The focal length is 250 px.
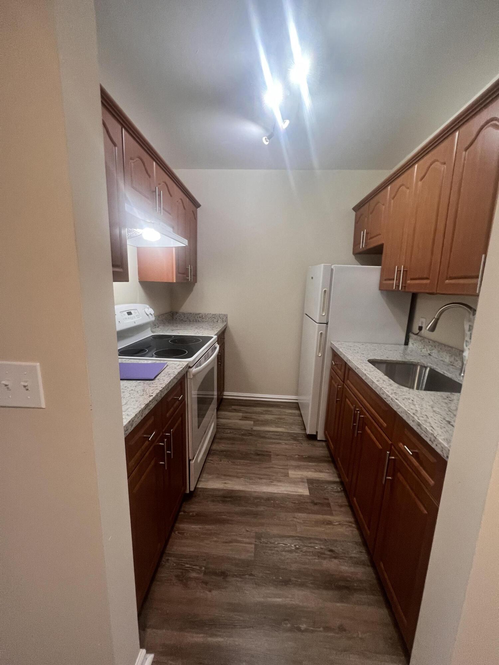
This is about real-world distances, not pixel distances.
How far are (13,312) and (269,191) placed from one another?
2.72m

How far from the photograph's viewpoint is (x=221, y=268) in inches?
114

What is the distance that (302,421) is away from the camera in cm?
265

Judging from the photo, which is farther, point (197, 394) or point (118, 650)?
point (197, 394)

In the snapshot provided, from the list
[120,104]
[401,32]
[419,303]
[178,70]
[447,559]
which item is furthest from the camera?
[419,303]

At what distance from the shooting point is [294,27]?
1146mm

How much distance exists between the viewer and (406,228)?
66.0 inches

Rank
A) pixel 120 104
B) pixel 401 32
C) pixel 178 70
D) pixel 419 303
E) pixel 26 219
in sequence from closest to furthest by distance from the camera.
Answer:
pixel 26 219, pixel 401 32, pixel 178 70, pixel 120 104, pixel 419 303

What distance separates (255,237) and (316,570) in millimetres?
2762

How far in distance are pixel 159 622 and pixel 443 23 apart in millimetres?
2925

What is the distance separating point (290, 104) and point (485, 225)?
53.8 inches

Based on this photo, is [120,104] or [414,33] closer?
[414,33]

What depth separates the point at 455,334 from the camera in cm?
168

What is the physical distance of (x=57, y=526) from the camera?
660 millimetres

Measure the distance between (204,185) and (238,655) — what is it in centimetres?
344

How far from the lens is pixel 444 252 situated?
133cm

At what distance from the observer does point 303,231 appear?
2.75 metres

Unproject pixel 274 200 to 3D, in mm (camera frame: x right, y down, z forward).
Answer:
(270, -1439, 2713)

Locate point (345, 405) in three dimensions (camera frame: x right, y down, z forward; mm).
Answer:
(700, 528, 1808)

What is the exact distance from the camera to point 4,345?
1.84 feet

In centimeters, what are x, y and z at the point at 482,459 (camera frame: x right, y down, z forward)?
(58, 31, 62)

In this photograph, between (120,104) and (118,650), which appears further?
(120,104)

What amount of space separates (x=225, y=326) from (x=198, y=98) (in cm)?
194
